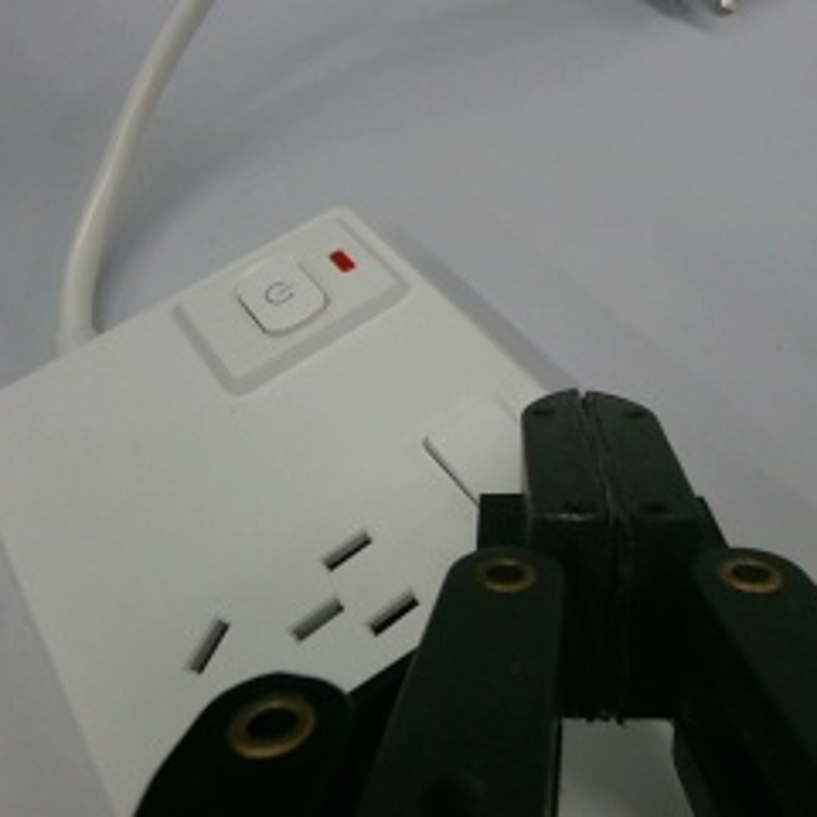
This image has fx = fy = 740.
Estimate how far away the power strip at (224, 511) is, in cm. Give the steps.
Physical size ≈ 8.2 cm
Endpoints: (36, 616), (504, 358)
Size in pixels = sqrt((504 - 36)^2 + (616 - 358)^2) = 534 px
Distance = focal length * physical size / size in pixels = 740 * 8.2 / 534 = 11.4 cm
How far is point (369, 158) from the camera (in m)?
0.203
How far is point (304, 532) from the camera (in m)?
0.113
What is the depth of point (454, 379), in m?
0.127
